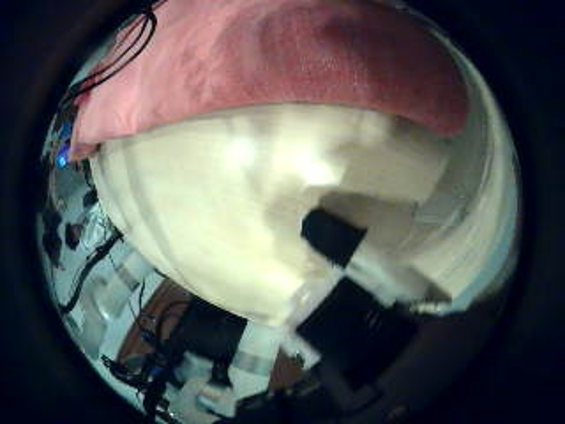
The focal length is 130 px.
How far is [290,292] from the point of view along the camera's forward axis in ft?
0.374

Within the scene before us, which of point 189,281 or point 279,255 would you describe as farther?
point 189,281

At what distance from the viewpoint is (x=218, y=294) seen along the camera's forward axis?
0.182m

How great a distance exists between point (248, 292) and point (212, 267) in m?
0.051

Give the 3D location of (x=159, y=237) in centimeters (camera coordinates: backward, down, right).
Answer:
(-13.9, 3.9, -15.8)

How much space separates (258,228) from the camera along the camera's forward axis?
7.9 centimetres

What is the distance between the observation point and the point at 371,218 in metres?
0.058

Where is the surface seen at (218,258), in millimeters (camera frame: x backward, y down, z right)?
(-114, 47, -56)

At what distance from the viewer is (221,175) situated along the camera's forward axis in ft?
0.217

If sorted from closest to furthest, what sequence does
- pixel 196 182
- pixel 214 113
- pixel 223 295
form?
pixel 214 113, pixel 196 182, pixel 223 295

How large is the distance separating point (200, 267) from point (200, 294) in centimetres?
16.2

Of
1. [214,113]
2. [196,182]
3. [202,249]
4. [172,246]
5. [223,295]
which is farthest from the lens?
[223,295]

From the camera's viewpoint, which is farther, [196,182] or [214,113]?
[196,182]

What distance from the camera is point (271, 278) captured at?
10.7cm

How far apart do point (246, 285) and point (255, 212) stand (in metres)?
0.100

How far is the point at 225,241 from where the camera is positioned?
95mm

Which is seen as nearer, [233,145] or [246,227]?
[233,145]

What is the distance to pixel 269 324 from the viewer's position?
0.221m

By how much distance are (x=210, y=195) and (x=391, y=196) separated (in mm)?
96

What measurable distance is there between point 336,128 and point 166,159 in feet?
0.330

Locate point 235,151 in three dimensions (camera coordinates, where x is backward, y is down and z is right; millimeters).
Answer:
(-57, -27, -20)

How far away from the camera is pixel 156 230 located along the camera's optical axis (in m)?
0.131

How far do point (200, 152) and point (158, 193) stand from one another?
0.234ft
